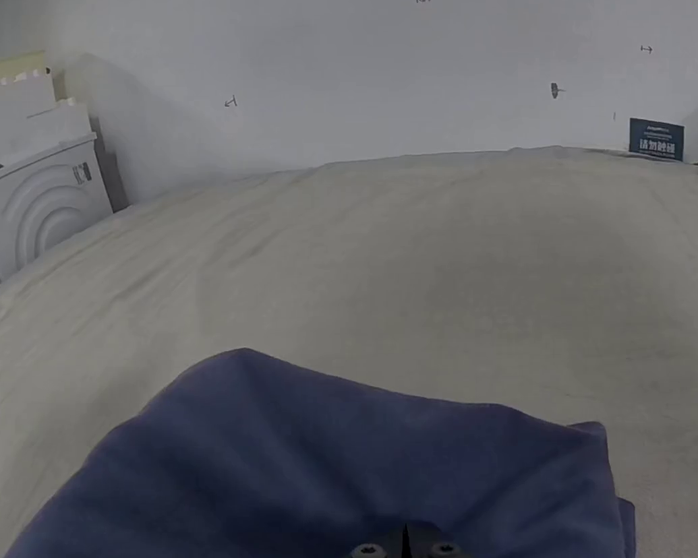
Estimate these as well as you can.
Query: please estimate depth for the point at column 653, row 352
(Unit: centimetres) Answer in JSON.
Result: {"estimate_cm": 16.7}
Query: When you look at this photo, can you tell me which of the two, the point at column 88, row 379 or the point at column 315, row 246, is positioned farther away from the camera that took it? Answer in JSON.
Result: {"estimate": "point at column 315, row 246"}
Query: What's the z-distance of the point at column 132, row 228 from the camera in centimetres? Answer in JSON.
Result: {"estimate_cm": 77.4}
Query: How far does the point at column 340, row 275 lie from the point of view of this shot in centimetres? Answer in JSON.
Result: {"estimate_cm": 31.5}
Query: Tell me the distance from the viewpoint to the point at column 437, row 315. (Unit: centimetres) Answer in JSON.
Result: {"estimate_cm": 23.7}
